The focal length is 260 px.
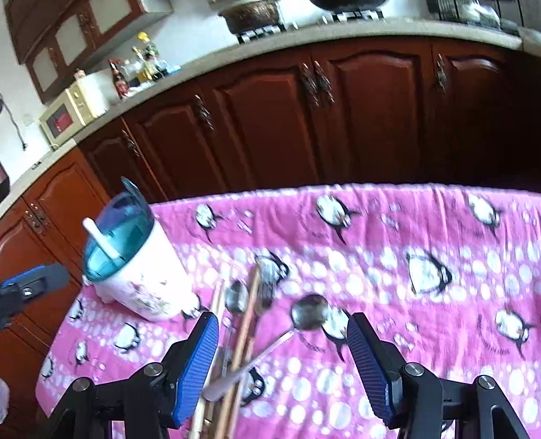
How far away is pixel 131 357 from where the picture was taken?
275mm

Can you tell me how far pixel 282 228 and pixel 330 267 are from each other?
81 mm

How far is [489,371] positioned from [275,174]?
38.15 inches

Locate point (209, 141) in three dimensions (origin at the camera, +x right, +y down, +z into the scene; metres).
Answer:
(-0.239, -0.313, 0.985)

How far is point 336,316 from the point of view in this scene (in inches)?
9.83

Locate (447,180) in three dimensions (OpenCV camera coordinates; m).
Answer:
(0.696, -0.179, 0.865)

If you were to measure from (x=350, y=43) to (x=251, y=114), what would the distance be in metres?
0.424

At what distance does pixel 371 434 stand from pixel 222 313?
214mm

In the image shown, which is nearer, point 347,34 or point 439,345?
point 439,345

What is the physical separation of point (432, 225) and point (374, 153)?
2.312ft

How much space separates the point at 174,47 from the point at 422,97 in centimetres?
129.8

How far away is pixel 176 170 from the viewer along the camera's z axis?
1111mm

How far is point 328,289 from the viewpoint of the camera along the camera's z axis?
0.278 m

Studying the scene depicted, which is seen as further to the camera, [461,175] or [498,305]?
[461,175]

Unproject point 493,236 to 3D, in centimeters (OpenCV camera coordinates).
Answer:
(25.5, 1.0, 22.0)

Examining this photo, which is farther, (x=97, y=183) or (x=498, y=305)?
(x=97, y=183)

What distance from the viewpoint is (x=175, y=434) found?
0.185m

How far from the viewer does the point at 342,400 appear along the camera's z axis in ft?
0.589

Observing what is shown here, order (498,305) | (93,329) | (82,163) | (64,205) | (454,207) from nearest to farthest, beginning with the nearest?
1. (498,305)
2. (454,207)
3. (93,329)
4. (64,205)
5. (82,163)

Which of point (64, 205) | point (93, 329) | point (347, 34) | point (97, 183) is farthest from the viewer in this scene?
point (97, 183)

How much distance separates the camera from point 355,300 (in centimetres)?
25.6

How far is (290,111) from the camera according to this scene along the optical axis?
85.5cm

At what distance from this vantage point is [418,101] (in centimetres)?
71.6
